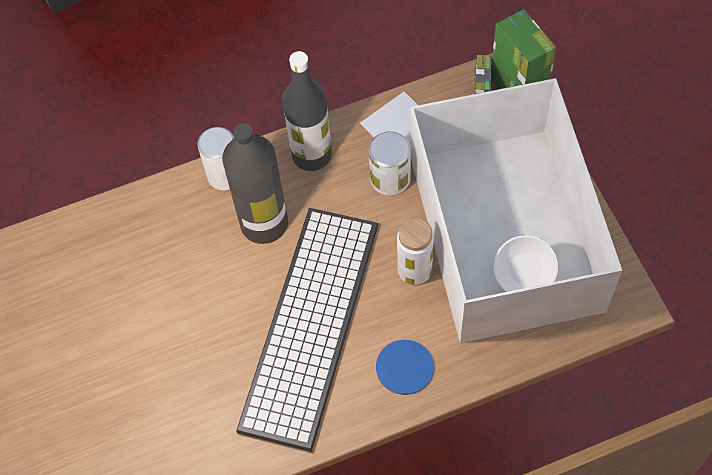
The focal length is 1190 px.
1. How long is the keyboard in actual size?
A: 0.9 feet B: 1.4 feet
B
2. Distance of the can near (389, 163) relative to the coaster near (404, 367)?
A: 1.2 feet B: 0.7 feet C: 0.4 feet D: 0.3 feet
A
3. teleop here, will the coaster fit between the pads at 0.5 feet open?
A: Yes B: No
A
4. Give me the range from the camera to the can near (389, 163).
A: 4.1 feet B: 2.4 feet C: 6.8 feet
C
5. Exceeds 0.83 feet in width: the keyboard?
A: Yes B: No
B
